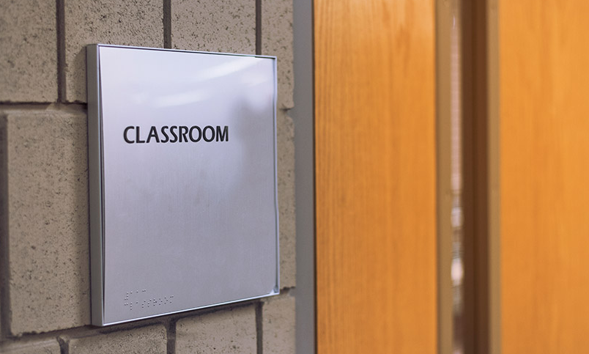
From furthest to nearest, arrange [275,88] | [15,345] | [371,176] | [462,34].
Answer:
1. [462,34]
2. [371,176]
3. [275,88]
4. [15,345]

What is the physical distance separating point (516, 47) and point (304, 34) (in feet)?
2.33

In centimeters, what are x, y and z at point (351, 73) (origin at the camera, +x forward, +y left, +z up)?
(123, -11, 20)

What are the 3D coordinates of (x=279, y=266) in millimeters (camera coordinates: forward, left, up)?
(1054, 25, -147)

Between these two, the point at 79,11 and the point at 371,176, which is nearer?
the point at 79,11

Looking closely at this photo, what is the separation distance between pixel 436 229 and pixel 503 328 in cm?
36

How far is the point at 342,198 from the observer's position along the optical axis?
3.98 feet

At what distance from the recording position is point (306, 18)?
1.13 metres

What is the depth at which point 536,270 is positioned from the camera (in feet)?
5.45

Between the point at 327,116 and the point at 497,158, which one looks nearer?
the point at 327,116

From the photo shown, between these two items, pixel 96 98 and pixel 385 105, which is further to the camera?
pixel 385 105

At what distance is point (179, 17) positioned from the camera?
931mm

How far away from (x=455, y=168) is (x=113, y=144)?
94 cm

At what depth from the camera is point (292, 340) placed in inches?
42.9

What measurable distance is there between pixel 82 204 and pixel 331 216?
1.62ft

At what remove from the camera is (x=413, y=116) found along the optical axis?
53.7 inches

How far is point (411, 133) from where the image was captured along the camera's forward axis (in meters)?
1.36

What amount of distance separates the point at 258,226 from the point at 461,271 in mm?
740

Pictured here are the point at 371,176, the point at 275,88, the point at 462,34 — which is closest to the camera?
the point at 275,88

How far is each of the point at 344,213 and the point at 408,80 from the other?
1.09ft

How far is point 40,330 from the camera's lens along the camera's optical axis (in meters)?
0.81

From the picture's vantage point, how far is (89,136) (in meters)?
0.84

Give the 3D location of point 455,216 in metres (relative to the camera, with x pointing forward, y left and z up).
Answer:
(1.55, -0.39, -0.10)
